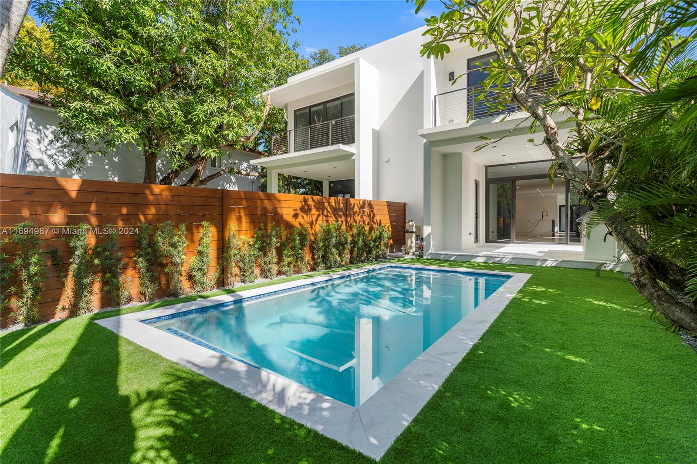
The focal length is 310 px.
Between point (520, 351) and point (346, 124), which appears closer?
point (520, 351)

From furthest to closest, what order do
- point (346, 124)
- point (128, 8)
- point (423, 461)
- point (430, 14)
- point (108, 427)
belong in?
point (346, 124), point (128, 8), point (430, 14), point (108, 427), point (423, 461)

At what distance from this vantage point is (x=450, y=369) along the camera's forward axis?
3.04 meters

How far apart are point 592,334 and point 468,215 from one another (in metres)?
9.50

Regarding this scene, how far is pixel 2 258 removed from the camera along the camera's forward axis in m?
4.16

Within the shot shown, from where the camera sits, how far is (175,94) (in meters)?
11.4

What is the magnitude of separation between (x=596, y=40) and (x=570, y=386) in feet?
8.69

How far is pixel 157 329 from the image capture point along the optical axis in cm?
423

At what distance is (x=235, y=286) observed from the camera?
7.05 metres

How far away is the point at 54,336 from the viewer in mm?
3949

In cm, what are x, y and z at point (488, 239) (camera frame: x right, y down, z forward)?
(674, 35, 1513)

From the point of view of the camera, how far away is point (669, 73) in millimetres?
1921

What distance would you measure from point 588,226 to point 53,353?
550 cm

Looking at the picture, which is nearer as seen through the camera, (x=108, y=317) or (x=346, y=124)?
(x=108, y=317)

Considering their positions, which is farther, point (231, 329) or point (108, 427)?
point (231, 329)

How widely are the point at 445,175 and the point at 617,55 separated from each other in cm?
1093

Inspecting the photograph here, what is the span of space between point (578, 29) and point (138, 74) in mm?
11009

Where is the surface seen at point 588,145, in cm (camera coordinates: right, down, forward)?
(202, -73, 264)

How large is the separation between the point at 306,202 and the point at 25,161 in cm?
1015

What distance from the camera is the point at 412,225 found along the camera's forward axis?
12758 mm

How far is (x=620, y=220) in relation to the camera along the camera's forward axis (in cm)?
180

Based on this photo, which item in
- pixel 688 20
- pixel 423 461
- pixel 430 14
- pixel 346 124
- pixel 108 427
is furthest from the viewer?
pixel 346 124

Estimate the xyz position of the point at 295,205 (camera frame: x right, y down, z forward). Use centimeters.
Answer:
(-147, -74, 864)
